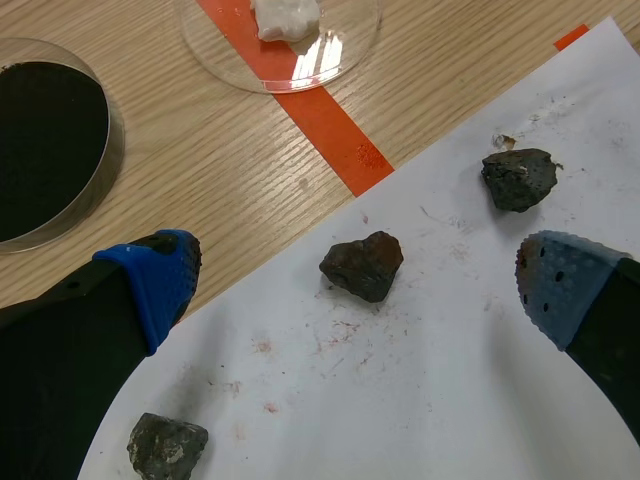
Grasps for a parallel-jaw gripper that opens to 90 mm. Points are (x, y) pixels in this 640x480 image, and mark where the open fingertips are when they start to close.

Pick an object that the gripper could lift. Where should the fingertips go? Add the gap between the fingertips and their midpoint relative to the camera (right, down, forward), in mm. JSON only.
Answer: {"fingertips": [[491, 121], [538, 249]], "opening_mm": 55, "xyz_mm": [74, -25, 152]}

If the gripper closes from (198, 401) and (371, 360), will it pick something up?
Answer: No

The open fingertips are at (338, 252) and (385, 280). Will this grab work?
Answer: No

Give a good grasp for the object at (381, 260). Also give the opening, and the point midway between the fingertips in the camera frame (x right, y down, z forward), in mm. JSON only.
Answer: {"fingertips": [[301, 236], [423, 291]], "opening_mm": 49, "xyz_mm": [14, 6, 144]}

